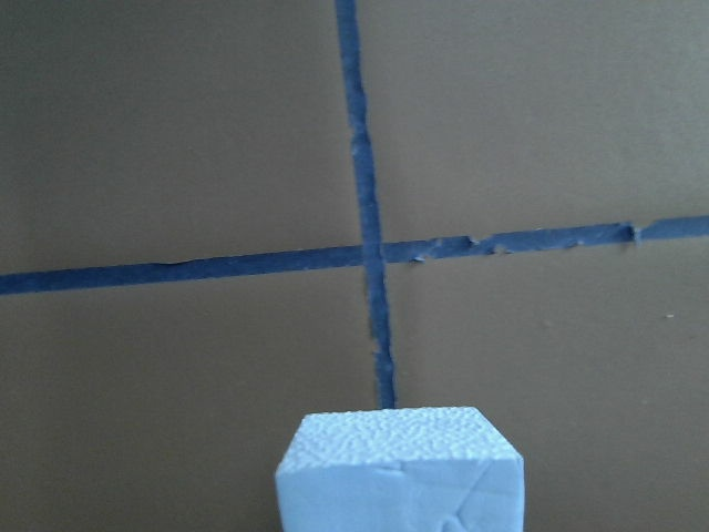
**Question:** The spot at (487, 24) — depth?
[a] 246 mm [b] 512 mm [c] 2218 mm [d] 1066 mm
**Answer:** [a]

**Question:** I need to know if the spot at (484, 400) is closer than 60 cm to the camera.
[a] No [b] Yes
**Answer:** [b]

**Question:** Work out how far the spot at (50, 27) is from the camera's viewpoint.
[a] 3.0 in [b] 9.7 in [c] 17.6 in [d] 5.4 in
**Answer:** [b]

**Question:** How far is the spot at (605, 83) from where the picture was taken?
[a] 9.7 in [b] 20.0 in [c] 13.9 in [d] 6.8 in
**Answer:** [a]

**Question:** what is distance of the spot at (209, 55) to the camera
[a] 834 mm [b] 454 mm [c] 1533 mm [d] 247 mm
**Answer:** [d]

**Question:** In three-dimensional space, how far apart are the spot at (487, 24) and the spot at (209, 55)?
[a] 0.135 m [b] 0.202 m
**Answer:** [a]

